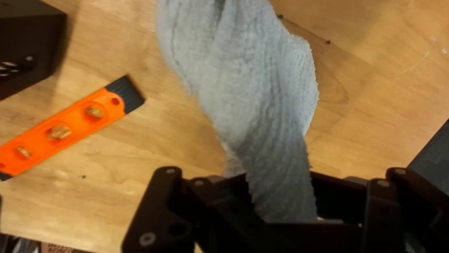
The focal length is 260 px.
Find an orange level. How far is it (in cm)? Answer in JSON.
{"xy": [75, 122], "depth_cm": 32.1}
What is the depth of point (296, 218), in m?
0.109
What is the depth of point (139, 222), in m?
0.092
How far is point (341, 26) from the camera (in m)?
0.307
